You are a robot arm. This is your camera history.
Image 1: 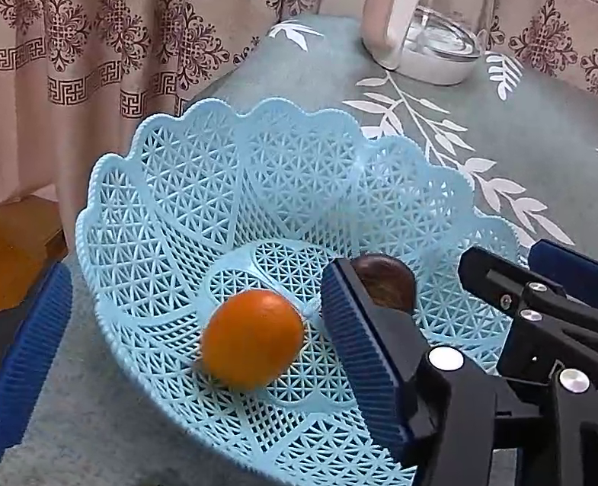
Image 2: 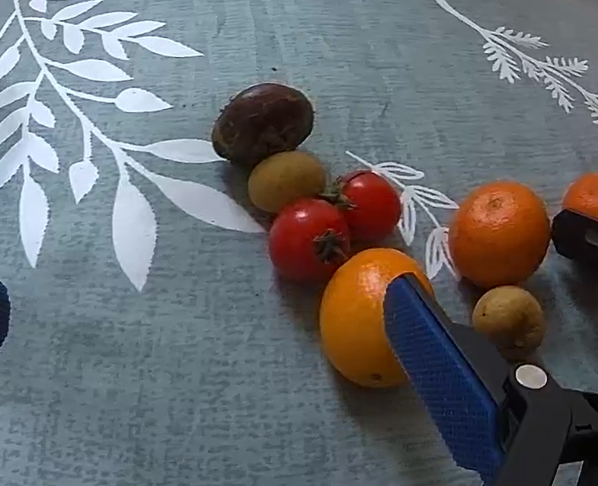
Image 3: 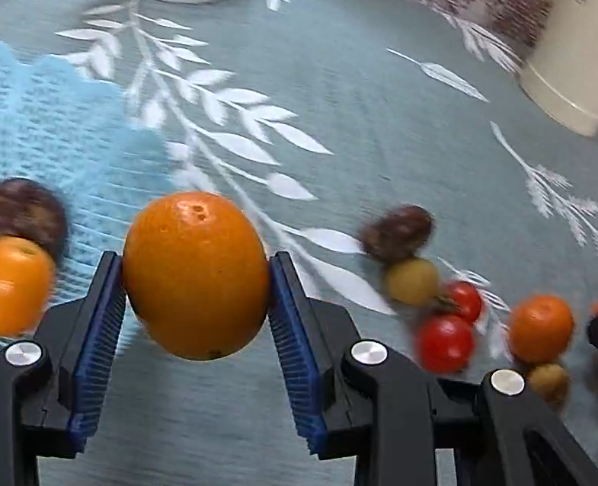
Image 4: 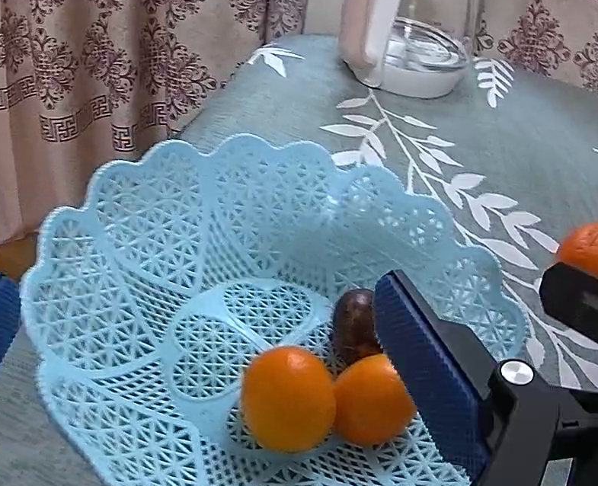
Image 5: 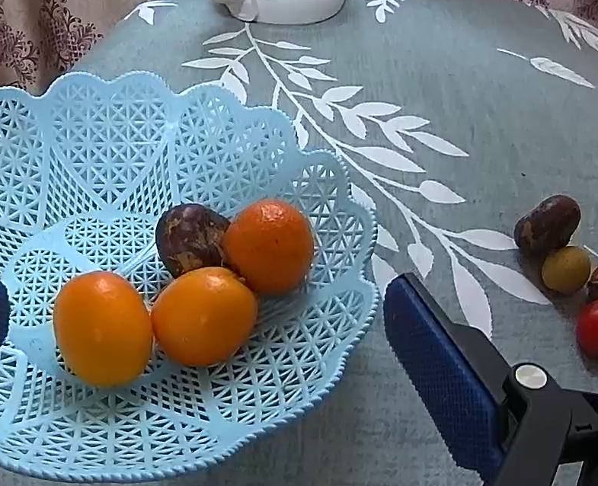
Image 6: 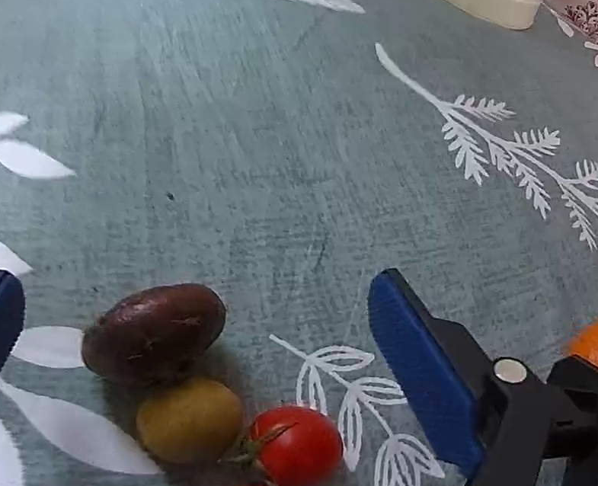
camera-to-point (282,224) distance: 0.186 meters
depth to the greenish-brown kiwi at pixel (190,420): 0.117 meters
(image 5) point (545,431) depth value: 0.067 meters
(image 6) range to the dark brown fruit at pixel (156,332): 0.116 meters
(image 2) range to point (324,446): 0.134 meters
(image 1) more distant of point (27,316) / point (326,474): point (326,474)
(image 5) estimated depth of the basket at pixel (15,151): 0.214 meters
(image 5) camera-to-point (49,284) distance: 0.194 meters
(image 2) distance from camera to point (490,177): 0.211 meters
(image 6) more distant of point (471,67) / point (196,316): point (471,67)
